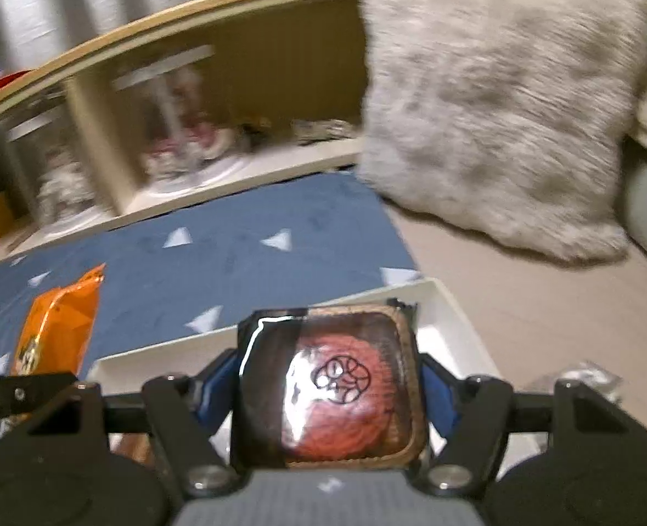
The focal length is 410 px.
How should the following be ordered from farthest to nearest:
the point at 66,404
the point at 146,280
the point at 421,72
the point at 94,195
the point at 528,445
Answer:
the point at 94,195 → the point at 146,280 → the point at 421,72 → the point at 528,445 → the point at 66,404

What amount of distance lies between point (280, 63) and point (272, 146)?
0.633 feet

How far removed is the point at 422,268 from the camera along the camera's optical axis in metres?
0.435

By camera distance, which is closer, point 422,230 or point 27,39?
point 422,230

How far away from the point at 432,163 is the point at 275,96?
47.6 centimetres

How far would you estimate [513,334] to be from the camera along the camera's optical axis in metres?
0.341

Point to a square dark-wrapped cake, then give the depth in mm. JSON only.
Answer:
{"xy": [330, 387], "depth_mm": 115}

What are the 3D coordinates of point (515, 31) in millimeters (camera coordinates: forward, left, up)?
(323, -189, 229)

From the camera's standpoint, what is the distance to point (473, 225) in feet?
1.436

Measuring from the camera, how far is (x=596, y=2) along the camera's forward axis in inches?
10.69

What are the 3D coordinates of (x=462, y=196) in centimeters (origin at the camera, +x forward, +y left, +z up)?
(42.7, -15.2, 7.3)

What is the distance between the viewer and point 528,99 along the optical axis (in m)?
0.344

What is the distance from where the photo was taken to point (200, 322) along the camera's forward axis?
1.356ft

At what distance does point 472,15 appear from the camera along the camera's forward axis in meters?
0.343

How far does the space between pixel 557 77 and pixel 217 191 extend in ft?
1.643

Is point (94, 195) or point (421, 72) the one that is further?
point (94, 195)

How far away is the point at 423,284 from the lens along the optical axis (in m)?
0.331

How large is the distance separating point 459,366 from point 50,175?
71.8cm
